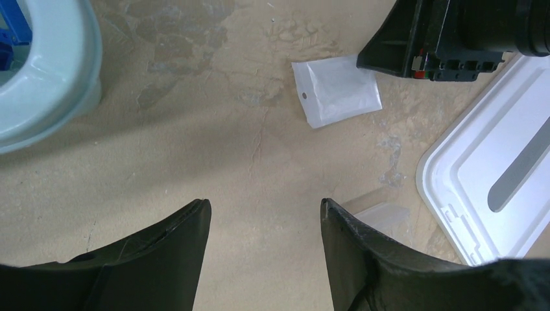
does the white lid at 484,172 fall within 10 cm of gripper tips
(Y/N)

N

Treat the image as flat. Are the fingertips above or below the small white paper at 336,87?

below

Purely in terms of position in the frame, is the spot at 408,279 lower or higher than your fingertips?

lower

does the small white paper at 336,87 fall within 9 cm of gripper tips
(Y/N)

N

